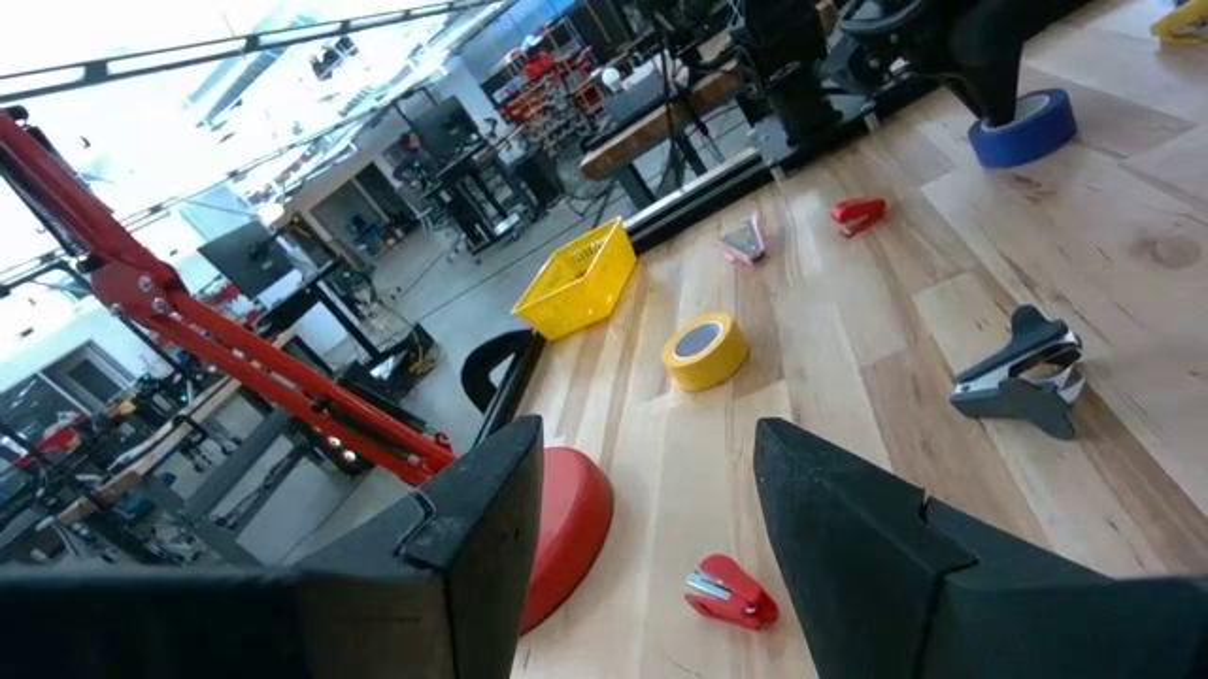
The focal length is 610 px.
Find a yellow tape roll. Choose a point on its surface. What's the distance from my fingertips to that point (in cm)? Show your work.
Where the fingertips would meet: at (664, 453), depth ≈ 11.0 cm
Yellow tape roll: at (706, 349), depth ≈ 43.6 cm
Forward = object depth − fingertip depth = 43.6 − 11.0 = 32.6 cm
Right of the fingertips ≈ 6.0 cm
Down from the fingertips ≈ -1.6 cm
Straight-line distance = √(forward² + right² + down²) = √(32.6² + 6.0² + (-1.6)²) = 33.2 cm
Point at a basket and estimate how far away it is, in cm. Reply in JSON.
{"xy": [569, 300], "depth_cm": 67.0}
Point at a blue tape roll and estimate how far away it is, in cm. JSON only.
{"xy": [1012, 144], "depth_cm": 42.0}
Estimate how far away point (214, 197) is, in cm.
437.8
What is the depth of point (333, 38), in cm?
472.2
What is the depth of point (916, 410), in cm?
31.0
